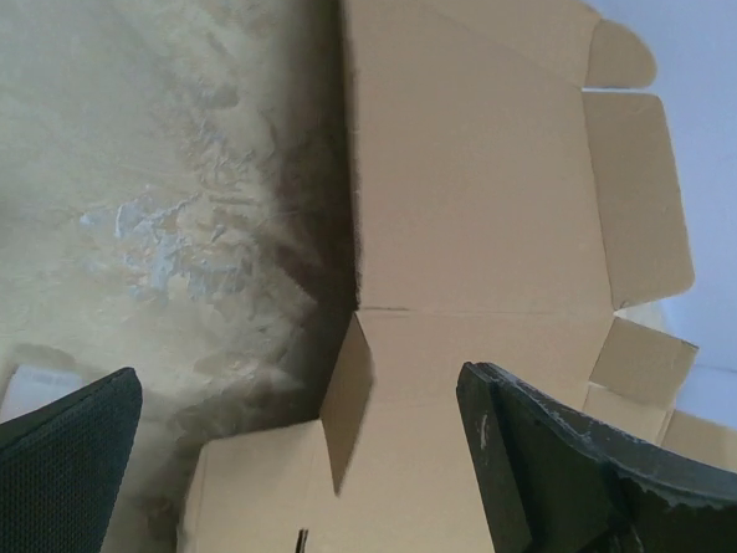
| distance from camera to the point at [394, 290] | 28.7 cm |
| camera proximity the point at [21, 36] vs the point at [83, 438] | the point at [83, 438] |
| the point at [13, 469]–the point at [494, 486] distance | 10.6 cm |
